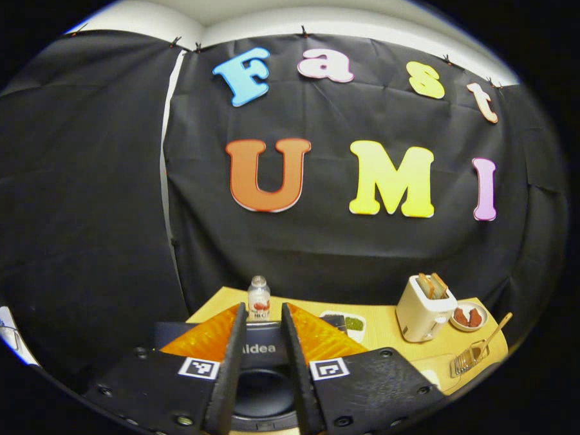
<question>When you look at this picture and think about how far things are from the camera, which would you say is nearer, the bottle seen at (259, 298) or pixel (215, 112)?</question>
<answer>the bottle seen at (259, 298)</answer>
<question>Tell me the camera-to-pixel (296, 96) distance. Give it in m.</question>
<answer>around 0.682 m</answer>
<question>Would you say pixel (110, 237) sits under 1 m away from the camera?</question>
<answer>yep</answer>
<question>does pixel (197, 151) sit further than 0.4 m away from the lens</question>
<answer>yep</answer>
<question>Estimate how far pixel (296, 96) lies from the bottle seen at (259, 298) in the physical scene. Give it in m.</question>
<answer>around 0.813 m</answer>
